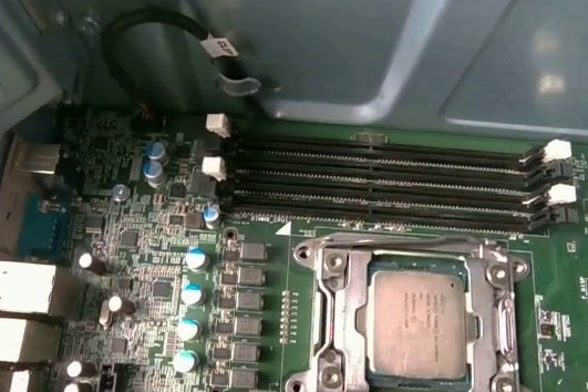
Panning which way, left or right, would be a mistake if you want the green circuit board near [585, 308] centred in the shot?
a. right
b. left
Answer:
b
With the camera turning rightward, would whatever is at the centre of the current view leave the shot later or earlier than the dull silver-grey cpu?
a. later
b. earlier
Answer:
b
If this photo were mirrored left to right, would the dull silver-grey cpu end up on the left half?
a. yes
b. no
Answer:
a
